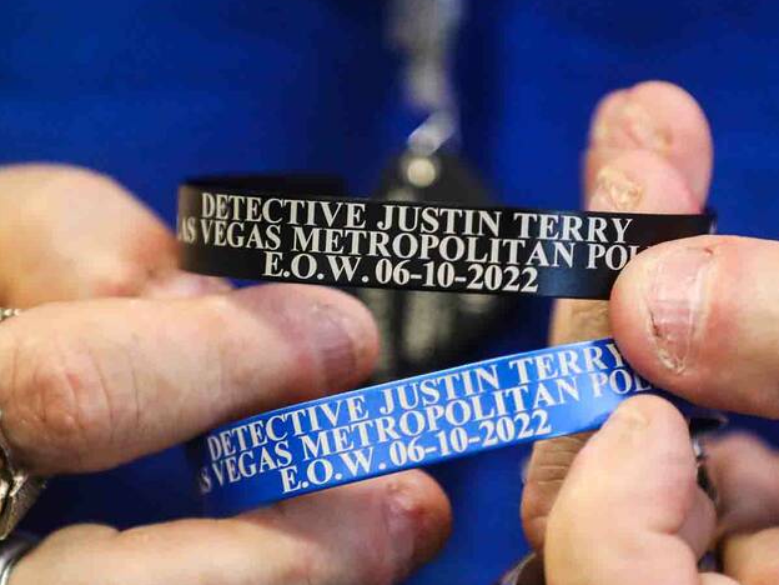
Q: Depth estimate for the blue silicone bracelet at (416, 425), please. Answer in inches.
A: about 8.3 inches
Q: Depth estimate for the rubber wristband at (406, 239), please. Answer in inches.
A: about 8.5 inches
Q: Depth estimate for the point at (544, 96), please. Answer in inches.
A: about 12.1 inches
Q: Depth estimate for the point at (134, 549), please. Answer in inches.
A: about 9.0 inches
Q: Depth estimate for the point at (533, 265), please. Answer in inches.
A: about 8.5 inches
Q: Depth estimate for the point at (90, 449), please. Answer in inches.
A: about 8.9 inches
